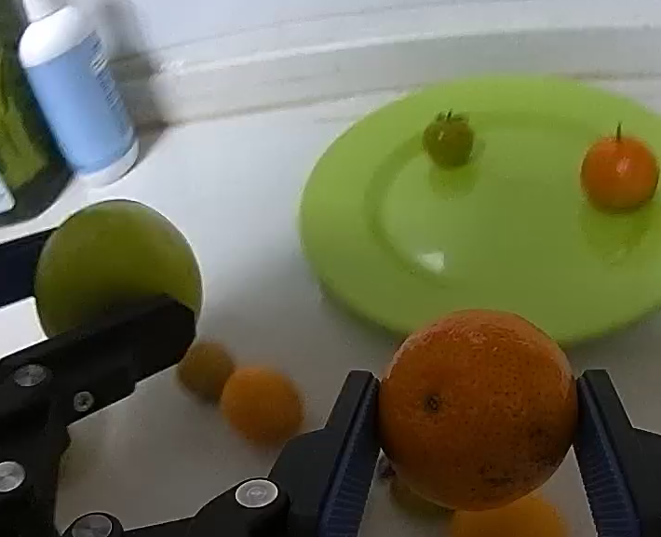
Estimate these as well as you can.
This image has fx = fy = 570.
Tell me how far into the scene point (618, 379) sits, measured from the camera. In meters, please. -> Point (618, 379) sits about 0.216m away.
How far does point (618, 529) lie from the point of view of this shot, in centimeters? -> The camera is 7.3cm from point (618, 529).
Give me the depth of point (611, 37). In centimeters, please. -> Roughly 35.5cm.
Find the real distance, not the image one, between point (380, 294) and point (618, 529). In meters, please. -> Roughly 0.191m in a straight line.
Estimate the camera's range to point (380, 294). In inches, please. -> The camera is 10.3in from point (380, 294).
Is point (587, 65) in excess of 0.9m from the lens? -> no
